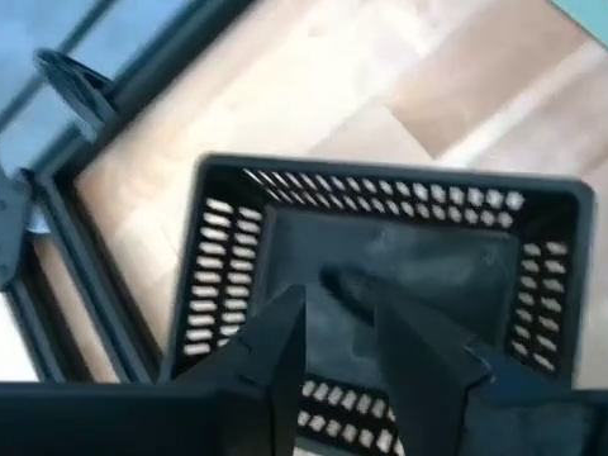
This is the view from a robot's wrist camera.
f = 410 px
Comparing point [96, 41] with point [58, 166], the nearer to the camera is point [58, 166].
The range from the camera to point [495, 127] is 196 mm.
The straight-line distance between point [495, 127] and point [386, 271] is 87 mm.
From the viewpoint of this photo, point [411, 308] is 89 mm away.
